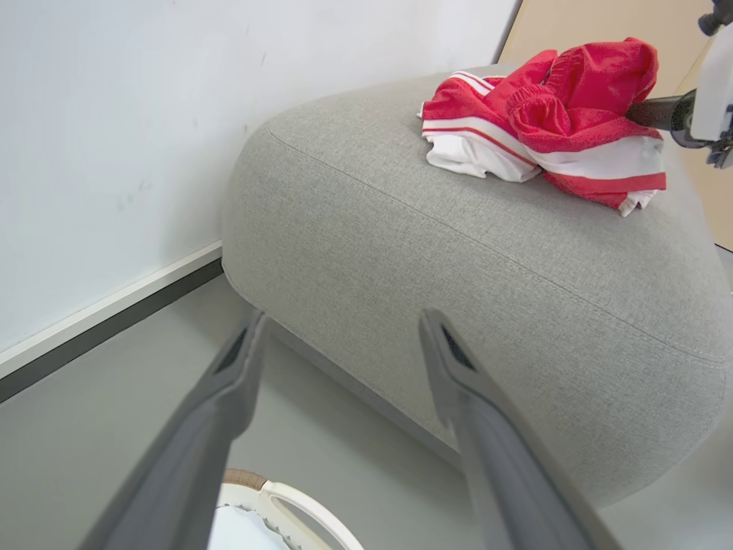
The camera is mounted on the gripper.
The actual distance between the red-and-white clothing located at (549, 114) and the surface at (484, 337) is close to 207 millimetres.
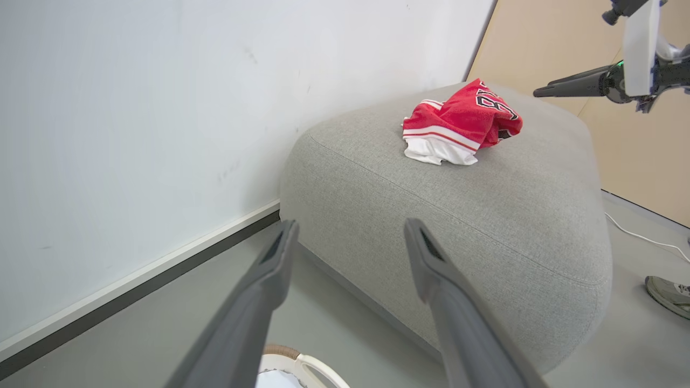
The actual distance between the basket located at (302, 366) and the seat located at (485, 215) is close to 324 millimetres.
